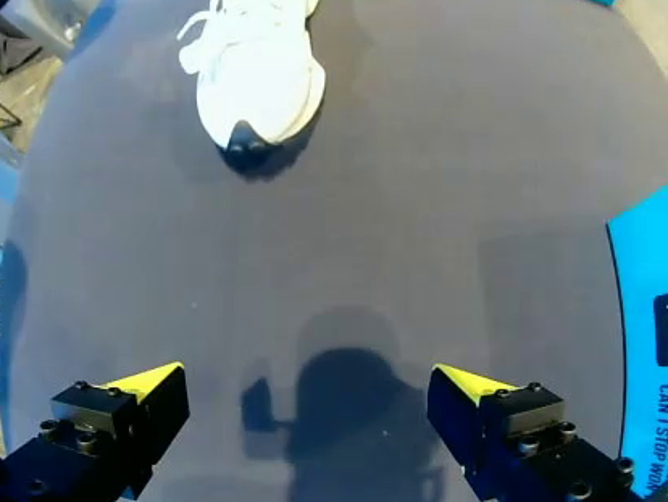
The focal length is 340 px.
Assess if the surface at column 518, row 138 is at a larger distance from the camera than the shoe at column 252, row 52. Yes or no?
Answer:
yes
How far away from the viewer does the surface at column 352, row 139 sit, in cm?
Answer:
26.8 cm
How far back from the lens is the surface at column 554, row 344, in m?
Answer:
0.218 m
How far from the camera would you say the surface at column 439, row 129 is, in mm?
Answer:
267 mm
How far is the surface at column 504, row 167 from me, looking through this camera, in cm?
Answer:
25.7 cm
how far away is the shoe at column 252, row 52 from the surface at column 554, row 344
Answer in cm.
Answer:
31.4 cm
